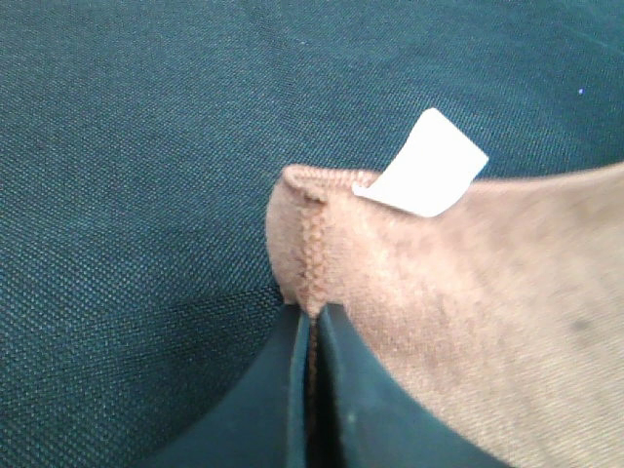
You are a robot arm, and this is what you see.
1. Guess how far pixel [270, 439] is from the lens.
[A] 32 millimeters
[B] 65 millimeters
[B] 65 millimeters
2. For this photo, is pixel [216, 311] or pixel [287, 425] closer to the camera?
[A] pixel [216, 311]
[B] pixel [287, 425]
[B] pixel [287, 425]
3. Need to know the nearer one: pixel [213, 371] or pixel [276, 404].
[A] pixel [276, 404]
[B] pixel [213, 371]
[A] pixel [276, 404]
